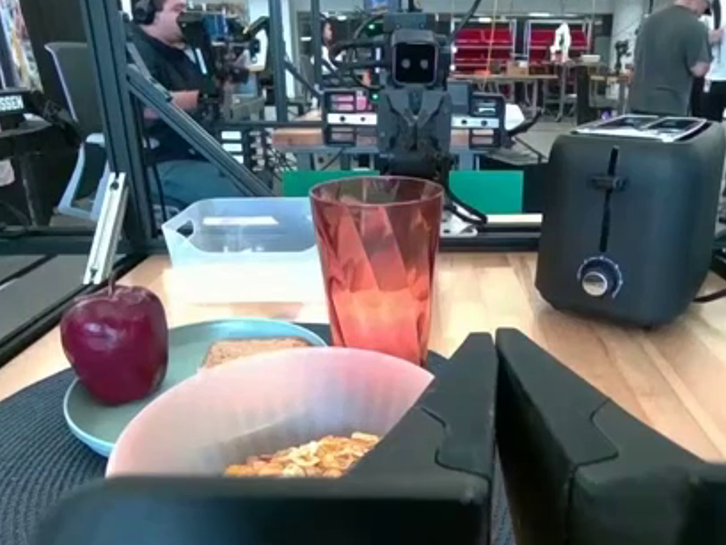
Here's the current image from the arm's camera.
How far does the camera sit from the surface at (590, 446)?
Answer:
6.1 cm
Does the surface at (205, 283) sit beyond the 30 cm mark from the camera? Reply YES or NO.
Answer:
YES
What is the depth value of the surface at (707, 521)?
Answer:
3.4 cm
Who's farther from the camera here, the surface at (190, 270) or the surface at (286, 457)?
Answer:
The surface at (190, 270)
